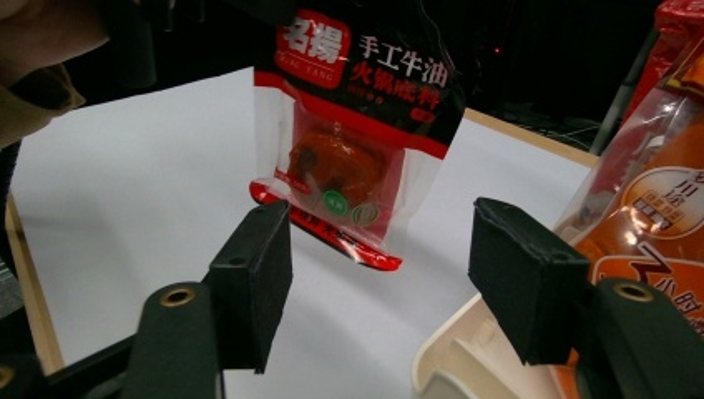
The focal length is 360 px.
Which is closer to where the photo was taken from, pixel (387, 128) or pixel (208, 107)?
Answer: pixel (387, 128)
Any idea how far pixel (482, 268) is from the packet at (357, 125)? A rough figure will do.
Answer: roughly 4 inches
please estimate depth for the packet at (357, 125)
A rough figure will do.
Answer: roughly 7 inches
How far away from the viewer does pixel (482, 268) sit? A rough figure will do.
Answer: roughly 4 inches
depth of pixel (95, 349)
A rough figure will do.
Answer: roughly 10 inches
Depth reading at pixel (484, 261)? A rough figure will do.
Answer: roughly 4 inches
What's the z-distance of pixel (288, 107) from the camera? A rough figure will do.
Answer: roughly 8 inches
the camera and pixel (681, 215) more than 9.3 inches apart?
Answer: no
